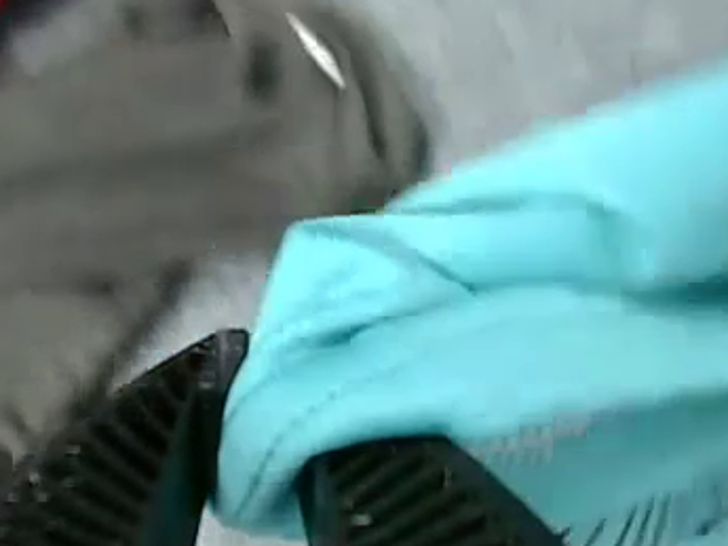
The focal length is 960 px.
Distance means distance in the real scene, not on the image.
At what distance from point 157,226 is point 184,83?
4.3cm

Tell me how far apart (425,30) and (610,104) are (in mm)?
63

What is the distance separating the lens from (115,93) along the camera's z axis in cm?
26.9

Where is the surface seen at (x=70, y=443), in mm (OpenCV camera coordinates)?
(-33, 19, 107)

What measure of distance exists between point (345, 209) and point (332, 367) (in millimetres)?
173

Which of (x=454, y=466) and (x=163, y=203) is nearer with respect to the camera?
(x=454, y=466)

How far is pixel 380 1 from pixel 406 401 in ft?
0.719

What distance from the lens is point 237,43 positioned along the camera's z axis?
280mm

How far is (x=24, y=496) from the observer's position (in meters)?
0.098

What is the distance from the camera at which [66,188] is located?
253mm

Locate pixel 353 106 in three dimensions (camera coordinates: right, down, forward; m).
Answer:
(-0.003, -0.048, 0.274)

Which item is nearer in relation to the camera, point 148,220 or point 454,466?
point 454,466

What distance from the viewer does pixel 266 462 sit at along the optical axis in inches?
4.39

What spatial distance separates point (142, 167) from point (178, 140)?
1.3 cm

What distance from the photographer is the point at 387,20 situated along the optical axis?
0.305m

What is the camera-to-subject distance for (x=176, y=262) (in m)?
0.276

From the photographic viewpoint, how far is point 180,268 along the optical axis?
0.280 m

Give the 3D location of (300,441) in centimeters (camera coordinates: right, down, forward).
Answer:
(-0.7, 1.9, 10.9)

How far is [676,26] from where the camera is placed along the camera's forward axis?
0.307 meters

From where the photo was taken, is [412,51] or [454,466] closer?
[454,466]

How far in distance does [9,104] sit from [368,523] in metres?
0.206
